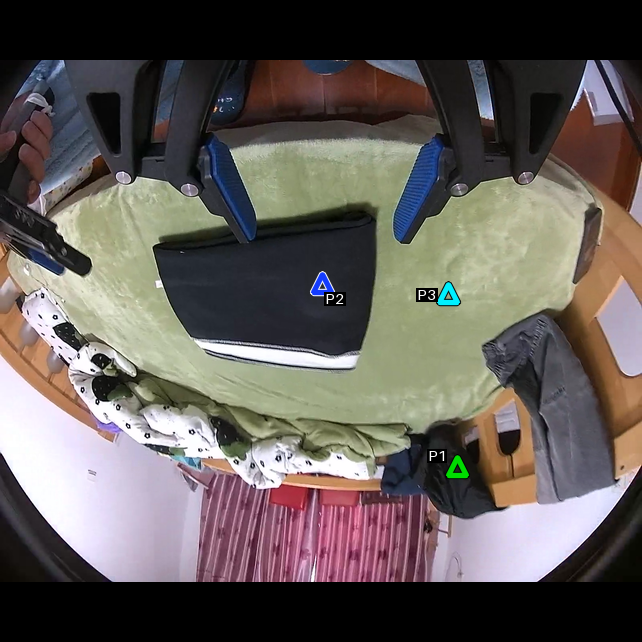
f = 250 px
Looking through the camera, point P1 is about 24 inches away.
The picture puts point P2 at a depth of 12 inches.
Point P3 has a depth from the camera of 14 inches.
